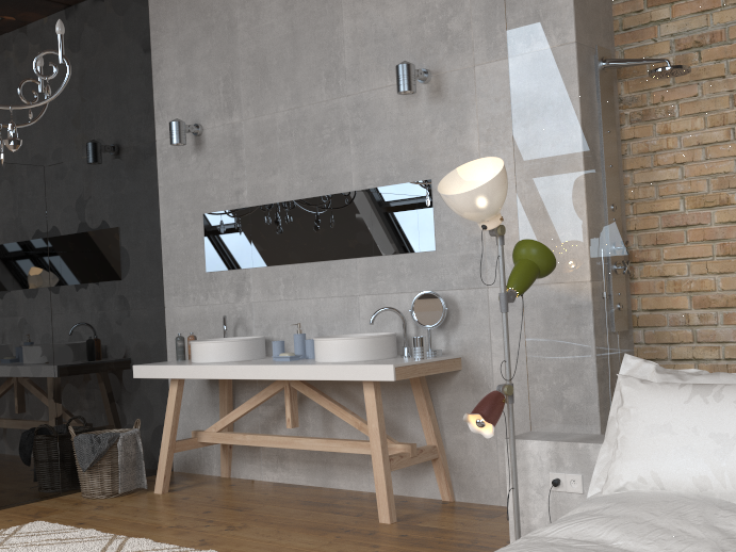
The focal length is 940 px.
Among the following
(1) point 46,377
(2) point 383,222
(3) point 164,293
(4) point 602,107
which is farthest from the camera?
(3) point 164,293

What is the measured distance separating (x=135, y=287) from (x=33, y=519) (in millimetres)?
1680

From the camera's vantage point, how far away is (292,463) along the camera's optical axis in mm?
5685

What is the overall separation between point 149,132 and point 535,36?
133 inches

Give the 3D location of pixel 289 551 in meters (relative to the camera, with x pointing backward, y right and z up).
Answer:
(-4.14, -0.34, -1.20)

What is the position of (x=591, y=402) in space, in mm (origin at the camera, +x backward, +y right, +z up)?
(-3707, 886, -500)

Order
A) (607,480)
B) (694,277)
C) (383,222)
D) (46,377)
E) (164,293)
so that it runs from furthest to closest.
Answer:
(164,293) → (46,377) → (383,222) → (694,277) → (607,480)

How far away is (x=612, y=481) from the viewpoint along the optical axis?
2.97 m

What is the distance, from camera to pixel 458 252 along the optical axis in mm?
4874

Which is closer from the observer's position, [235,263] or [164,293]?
[235,263]

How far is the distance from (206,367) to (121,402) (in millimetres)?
1123

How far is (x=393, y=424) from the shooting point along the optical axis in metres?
5.18

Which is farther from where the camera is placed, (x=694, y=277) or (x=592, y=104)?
(x=592, y=104)

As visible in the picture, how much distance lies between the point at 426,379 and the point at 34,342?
2.40 meters

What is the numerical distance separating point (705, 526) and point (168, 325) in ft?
14.9

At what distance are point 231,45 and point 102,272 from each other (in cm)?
165

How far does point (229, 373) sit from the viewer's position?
518cm

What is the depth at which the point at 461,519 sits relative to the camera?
4510 millimetres

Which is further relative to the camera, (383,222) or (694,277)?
(383,222)

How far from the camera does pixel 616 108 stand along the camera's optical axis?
3.62 meters

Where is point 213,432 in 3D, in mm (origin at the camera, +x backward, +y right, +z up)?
(-5725, -926, -938)

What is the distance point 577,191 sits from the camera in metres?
3.73

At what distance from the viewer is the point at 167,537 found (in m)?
4.55
